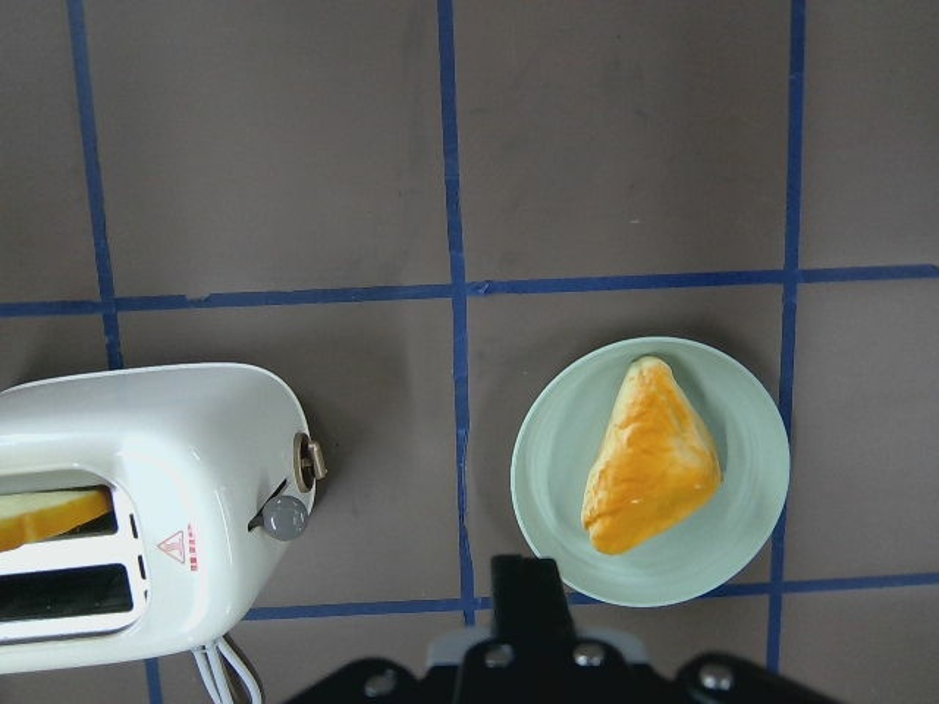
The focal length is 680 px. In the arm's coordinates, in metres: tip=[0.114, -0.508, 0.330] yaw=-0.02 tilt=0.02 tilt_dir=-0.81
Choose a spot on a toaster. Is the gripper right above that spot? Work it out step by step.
Toaster: pixel (203, 455)
Spot straight below the gripper: (484, 382)
Gap right in the image: about -0.146 m
Gap up in the image: about -0.010 m
Image right, in the arm's axes = (cos(yaw), sin(yaw)) = (cos(-0.02), sin(-0.02)) = (1.000, -0.020)
Image up, in the arm's axes = (-sin(yaw), cos(yaw)) = (0.020, 1.000)
Move = gap right * image right + gap up * image up = -0.146 * (1.000, -0.020) + (-0.010) * (0.020, 1.000) = (-0.146, -0.007) m
Goal = tip + move = (0.114, -0.508) + (-0.146, -0.007) = (-0.032, -0.515) m
Length of the move = sqrt((-0.146)^2 + (-0.007)^2) = 0.146 m
Lined up (within 0.02 m)? 0.146 >= 0.02, so no
